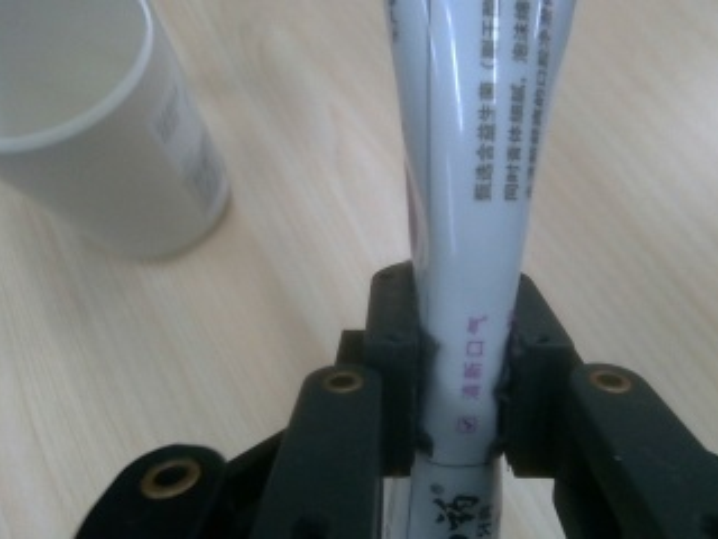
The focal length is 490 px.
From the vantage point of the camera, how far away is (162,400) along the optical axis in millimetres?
215

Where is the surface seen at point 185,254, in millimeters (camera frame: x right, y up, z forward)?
(-81, 7, 238)

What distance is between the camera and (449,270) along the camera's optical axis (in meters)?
0.072

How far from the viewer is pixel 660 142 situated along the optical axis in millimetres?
249

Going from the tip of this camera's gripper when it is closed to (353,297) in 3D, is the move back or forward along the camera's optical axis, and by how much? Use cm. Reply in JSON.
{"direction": "forward", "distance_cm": 11.6}

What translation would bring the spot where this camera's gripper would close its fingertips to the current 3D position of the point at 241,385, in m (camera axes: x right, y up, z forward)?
(-0.069, -0.043, 0.104)

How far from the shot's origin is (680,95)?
0.850ft

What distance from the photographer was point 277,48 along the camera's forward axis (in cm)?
28.0

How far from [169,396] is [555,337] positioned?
7.33 inches

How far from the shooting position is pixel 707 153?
245 mm

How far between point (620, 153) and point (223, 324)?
0.218m

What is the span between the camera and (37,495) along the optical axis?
0.206m

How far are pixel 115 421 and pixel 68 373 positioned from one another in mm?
31

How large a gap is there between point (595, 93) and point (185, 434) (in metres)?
0.269

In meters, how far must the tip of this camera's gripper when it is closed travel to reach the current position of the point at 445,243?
0.042

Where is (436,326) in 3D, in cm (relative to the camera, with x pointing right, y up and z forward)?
(1.2, -0.9, 7.6)

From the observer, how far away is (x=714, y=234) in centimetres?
22.9

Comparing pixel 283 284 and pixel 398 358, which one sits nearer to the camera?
pixel 398 358

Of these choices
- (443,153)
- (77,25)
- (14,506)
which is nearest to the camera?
(443,153)

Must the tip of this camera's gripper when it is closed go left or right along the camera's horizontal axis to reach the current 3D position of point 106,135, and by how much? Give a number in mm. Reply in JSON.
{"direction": "left", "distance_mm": 96}

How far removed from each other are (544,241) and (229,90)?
0.185 meters

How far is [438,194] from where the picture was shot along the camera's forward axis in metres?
0.069

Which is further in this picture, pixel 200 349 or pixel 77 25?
pixel 200 349

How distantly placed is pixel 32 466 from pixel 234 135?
172 mm

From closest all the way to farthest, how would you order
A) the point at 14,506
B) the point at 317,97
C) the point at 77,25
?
the point at 77,25 → the point at 14,506 → the point at 317,97

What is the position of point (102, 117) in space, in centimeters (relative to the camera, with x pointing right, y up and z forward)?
(-7.5, 4.5, 15.0)

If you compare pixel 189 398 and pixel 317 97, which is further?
pixel 317 97
